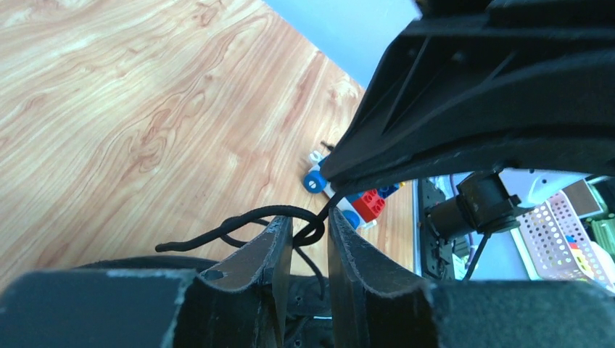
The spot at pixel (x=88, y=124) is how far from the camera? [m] Estimated at 0.267 meters.
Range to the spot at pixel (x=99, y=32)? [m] Approximately 0.316 meters.
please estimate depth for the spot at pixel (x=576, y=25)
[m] I'd say 0.084 meters.
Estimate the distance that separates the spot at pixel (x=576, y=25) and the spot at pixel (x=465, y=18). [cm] Approximately 4.4 centimeters.
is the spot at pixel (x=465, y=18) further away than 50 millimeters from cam yes
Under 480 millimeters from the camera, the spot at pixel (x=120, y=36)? yes
